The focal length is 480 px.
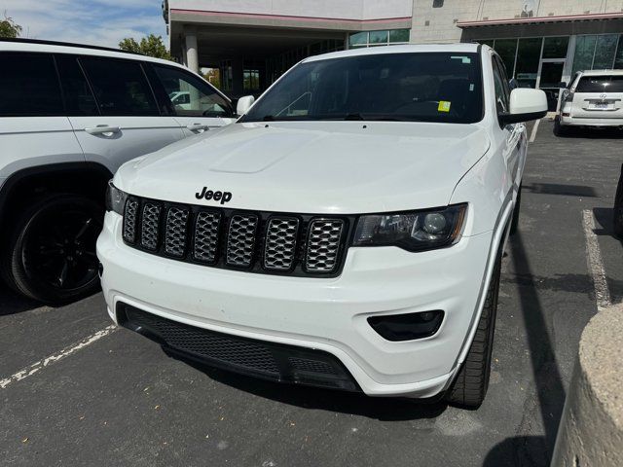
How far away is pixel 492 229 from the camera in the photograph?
2.09 meters

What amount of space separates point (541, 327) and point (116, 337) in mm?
2922

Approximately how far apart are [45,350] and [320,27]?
2262 centimetres

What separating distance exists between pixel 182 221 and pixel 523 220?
5.04 m

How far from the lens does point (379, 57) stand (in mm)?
3691

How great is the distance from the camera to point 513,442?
7.37ft

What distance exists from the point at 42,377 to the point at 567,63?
2331 cm

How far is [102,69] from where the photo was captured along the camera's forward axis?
13.5ft

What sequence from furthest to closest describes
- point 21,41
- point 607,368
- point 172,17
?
point 172,17 > point 21,41 > point 607,368

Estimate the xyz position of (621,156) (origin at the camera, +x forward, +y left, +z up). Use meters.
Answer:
(11.02, -7.06, 1.76)

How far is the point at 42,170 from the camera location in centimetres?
345

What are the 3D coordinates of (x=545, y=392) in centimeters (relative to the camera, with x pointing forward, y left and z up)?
(259, -125, -85)

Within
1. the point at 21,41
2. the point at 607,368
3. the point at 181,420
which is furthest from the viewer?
the point at 21,41

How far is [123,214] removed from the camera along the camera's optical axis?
99.3 inches

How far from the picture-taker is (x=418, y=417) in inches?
95.8

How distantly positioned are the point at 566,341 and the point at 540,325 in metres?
0.26

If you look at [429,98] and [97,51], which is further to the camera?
[97,51]

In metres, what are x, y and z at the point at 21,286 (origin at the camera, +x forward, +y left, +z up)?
(3.60, 2.16, -0.40)

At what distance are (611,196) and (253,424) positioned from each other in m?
6.96

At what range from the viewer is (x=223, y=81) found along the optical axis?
44.1 metres

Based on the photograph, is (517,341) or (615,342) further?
(517,341)

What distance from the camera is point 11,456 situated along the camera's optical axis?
227cm

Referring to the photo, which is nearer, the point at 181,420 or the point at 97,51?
the point at 181,420
